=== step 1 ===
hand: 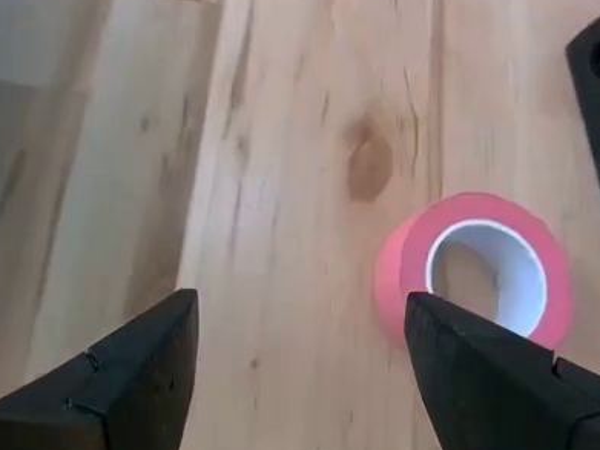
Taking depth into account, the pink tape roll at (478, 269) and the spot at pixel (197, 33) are 0.145 m apart.
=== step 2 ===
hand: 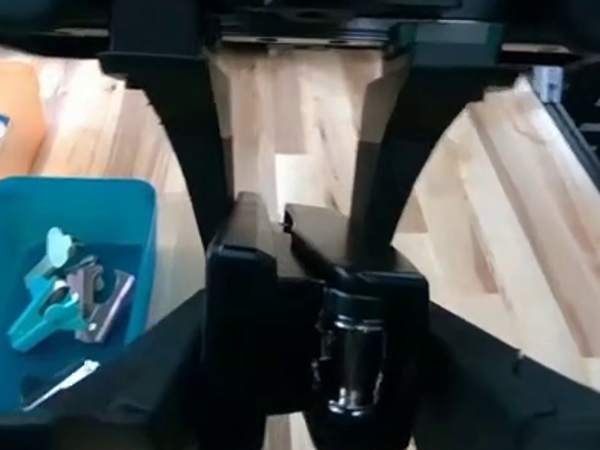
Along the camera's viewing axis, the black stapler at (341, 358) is 0.075 m out.
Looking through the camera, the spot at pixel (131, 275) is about 0.391 m away.
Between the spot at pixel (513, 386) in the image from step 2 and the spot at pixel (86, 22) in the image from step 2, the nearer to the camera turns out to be the spot at pixel (513, 386) in the image from step 2.
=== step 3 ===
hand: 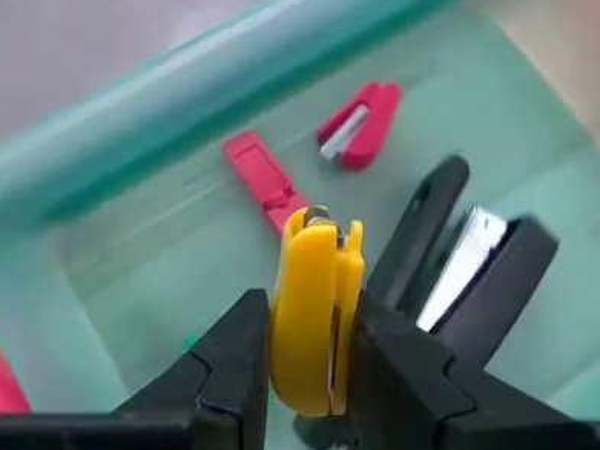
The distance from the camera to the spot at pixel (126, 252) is 0.214 m.
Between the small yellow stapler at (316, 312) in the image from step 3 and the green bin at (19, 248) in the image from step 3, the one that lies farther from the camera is the green bin.
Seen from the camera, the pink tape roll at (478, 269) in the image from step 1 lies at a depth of 0.197 m.
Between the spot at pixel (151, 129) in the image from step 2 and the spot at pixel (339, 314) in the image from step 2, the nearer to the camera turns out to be the spot at pixel (339, 314) in the image from step 2.
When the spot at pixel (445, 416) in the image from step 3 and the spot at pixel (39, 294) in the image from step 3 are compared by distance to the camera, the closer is the spot at pixel (445, 416) in the image from step 3.
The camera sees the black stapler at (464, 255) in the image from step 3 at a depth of 0.194 m.
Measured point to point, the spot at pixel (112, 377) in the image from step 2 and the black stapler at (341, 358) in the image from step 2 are 0.033 m apart.
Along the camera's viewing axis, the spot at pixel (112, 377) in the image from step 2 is 0.066 m out.
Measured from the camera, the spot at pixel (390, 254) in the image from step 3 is 0.193 m away.
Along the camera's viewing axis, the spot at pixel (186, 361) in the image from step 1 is 0.093 m out.
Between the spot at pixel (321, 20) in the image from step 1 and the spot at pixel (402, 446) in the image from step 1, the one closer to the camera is the spot at pixel (402, 446) in the image from step 1.
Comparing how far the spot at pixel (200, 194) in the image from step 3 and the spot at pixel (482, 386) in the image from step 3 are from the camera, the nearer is the spot at pixel (482, 386) in the image from step 3.
